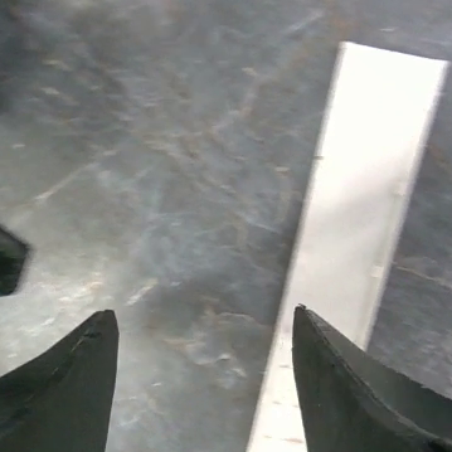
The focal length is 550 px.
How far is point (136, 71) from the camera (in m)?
0.158
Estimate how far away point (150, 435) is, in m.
0.192
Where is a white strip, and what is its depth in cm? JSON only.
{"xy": [387, 83], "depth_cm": 15.7}
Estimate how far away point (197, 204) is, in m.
0.168
